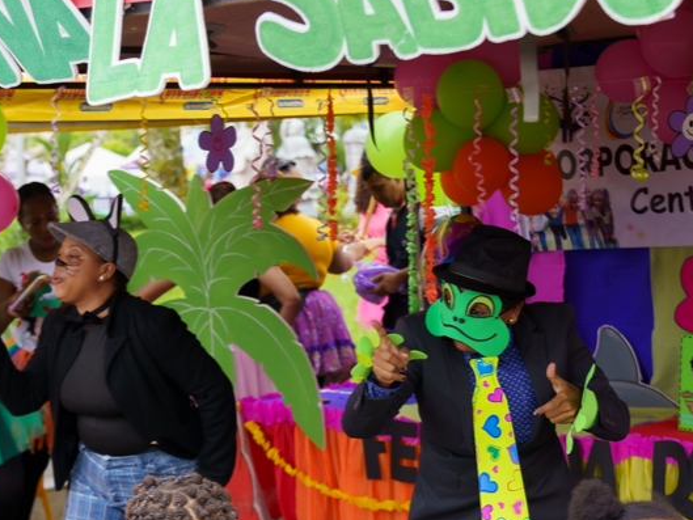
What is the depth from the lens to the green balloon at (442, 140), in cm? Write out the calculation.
Edge pixels: (407, 125), (455, 156)
Physical span parallel to the image plane ≈ 22.4 cm
Span in the image = √((455 - 407)² + (156 - 125)²) = 57 px
Focal length ≈ 1210 px
Depth = focal length · physical span / span in the image = 1210 · 22.4 / 57 = 475.5 cm
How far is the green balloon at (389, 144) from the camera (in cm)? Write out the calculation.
Edge pixels: (394, 111), (391, 178)
Physical span parallel to the image plane ≈ 34.0 cm
Span in the image = √((394 - 391)² + (178 - 111)²) = 67 px
Depth = focal length · physical span / span in the image = 1210 · 34.0 / 67 = 614.0 cm
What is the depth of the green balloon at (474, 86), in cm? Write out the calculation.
Edge pixels: (470, 58), (470, 129)
Physical span parallel to the image plane ≈ 25.6 cm
Span in the image = 129 - 58 = 71 px
Depth = focal length · physical span / span in the image = 1210 · 25.6 / 71 = 436.3 cm
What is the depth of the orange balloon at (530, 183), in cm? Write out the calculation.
Edge pixels: (531, 153), (531, 215)
Physical span parallel to the image plane ≈ 25.0 cm
Span in the image = 215 - 153 = 62 px
Depth = focal length · physical span / span in the image = 1210 · 25.0 / 62 = 487.9 cm
